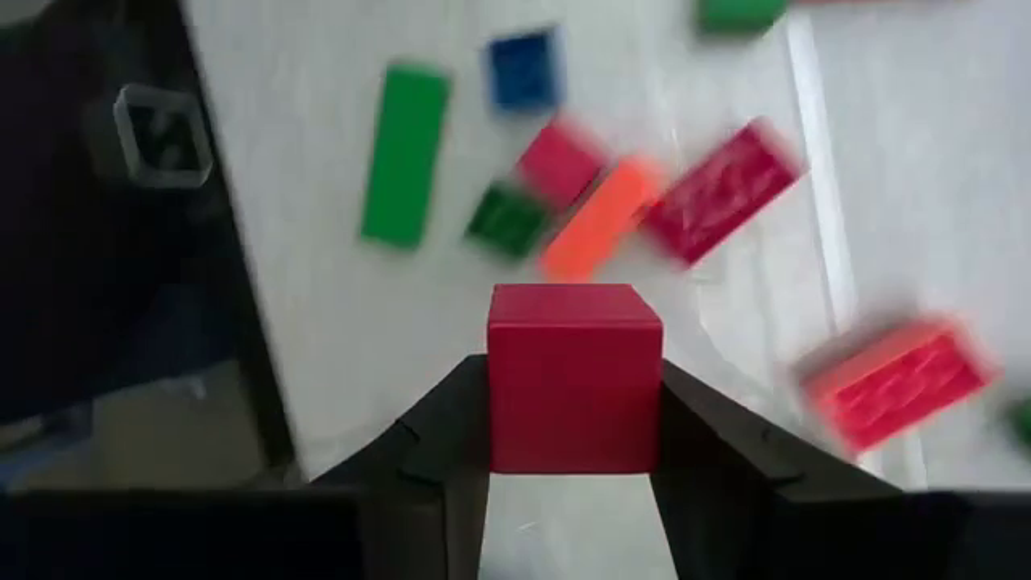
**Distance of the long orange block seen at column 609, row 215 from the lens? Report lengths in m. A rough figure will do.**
0.23 m

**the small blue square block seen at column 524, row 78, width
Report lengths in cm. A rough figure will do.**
3 cm

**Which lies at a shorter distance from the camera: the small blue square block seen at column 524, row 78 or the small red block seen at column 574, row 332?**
The small red block

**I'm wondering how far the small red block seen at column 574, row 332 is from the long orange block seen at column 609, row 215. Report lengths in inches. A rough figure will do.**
6 in

